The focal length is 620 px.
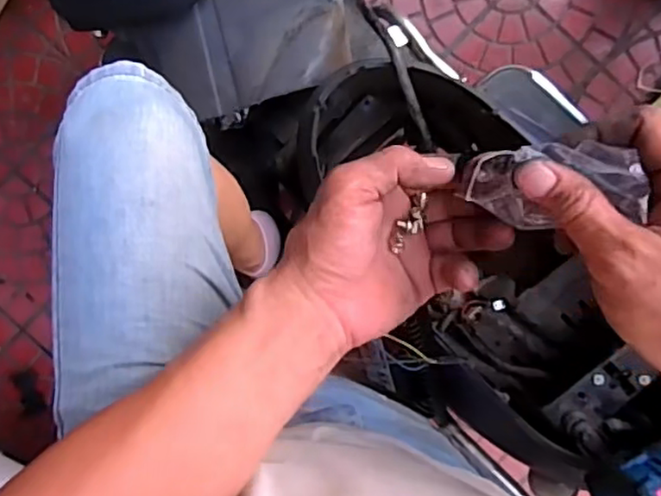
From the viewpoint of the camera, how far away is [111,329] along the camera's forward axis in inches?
16.62

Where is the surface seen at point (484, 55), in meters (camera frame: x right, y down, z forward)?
(0.303, -0.399, 1.315)

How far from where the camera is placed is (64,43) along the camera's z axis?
1227mm

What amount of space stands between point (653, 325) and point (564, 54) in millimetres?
1148

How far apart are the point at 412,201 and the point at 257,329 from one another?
134mm

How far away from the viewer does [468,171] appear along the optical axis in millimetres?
370

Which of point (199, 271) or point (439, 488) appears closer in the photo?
point (439, 488)

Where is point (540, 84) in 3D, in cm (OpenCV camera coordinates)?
(28.8, -23.6, 92.9)

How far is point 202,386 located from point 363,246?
118 millimetres

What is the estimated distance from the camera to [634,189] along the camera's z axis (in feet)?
1.106

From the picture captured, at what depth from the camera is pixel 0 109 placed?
1.224m

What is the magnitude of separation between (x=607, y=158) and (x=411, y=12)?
104.5 cm

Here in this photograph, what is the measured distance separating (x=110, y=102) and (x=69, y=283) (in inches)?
5.27

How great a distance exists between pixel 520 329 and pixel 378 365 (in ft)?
0.527

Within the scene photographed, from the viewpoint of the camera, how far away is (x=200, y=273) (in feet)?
1.479

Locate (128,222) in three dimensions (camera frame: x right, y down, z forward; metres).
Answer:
(-0.140, -0.018, 0.411)

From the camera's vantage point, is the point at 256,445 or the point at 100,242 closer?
the point at 256,445

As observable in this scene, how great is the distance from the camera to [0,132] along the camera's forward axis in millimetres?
1234

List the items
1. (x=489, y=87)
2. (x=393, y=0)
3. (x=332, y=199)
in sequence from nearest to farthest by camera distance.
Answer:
1. (x=332, y=199)
2. (x=489, y=87)
3. (x=393, y=0)

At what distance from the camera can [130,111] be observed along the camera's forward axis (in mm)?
416

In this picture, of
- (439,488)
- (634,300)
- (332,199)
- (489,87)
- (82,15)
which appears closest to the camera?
(634,300)

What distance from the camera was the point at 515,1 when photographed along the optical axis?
1307 millimetres

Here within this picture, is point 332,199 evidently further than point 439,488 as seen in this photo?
No
